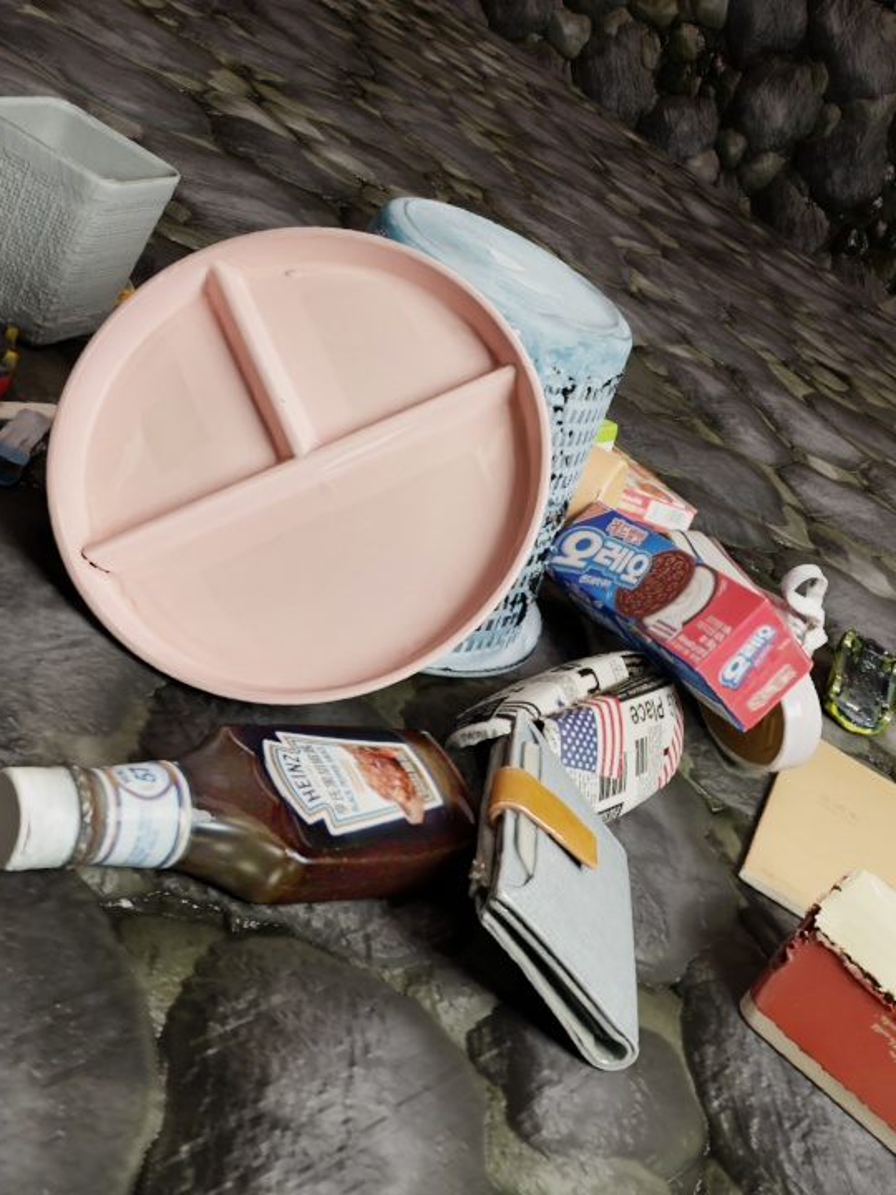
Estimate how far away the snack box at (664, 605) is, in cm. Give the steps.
Edge pixels: (567, 521), (787, 693)
Actual size ≈ 16.1 cm
Size in the image = √((787 - 567)² + (693 - 521)²) = 279 px
Focal length ≈ 1520 px
Depth = focal length × actual size / size in the image = 1520 × 16.1 / 279 = 87.7 cm
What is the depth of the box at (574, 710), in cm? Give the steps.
Edge pixels: (488, 696), (669, 782)
Actual size ≈ 10.3 cm
Size in the image = √((669 - 488)² + (782 - 696)²) = 200 px
Depth = focal length × actual size / size in the image = 1520 × 10.3 / 200 = 78.3 cm
